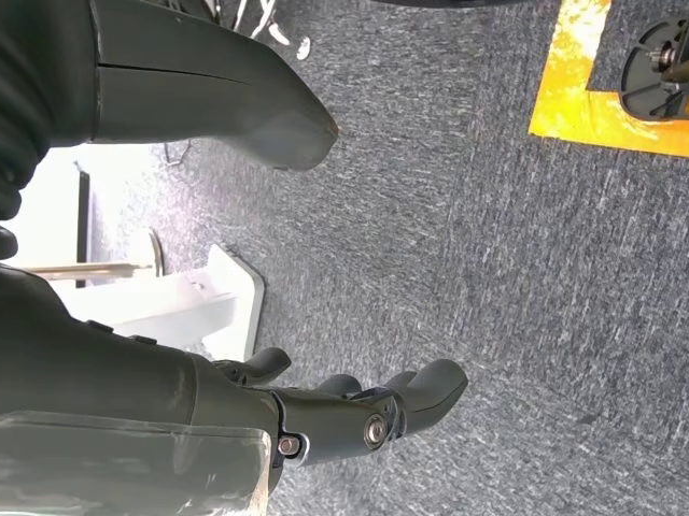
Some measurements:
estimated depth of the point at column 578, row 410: 57.3 centimeters
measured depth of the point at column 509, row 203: 64.1 centimeters
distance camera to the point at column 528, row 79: 61.8 centimeters
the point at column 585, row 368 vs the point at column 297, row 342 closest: The point at column 585, row 368
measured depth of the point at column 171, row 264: 168.0 centimeters
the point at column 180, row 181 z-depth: 159.0 centimeters
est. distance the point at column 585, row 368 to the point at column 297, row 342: 63.0 centimeters
